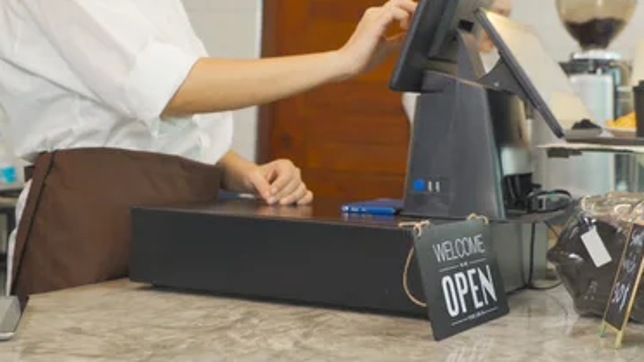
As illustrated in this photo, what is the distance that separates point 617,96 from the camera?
108 inches

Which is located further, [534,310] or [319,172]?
[319,172]

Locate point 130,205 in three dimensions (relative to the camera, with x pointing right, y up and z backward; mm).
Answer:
(-291, -37, -1688)

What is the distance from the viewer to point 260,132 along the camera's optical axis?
534 centimetres

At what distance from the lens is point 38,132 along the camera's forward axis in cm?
176

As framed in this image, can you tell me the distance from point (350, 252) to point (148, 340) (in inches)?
11.6

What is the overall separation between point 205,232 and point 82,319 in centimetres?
24

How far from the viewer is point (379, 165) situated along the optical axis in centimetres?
510

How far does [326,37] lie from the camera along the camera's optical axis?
5210 mm

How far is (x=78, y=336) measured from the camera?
1187mm

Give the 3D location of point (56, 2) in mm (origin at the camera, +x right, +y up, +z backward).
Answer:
(-389, 261, -1613)

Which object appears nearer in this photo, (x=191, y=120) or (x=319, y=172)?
(x=191, y=120)

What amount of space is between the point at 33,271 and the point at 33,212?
9cm

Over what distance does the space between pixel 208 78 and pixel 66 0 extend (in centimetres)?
24

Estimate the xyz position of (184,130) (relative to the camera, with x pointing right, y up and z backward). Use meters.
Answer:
(-0.22, 0.08, -1.81)

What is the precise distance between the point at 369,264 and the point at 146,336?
296 mm

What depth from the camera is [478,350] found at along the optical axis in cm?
118

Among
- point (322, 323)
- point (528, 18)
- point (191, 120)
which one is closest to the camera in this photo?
point (322, 323)

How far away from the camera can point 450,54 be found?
1.59 metres

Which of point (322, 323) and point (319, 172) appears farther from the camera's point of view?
point (319, 172)

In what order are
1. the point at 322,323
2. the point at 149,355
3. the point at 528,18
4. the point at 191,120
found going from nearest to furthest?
1. the point at 149,355
2. the point at 322,323
3. the point at 191,120
4. the point at 528,18

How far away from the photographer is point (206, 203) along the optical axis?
5.43 ft

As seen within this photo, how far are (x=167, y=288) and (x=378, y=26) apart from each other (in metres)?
0.47
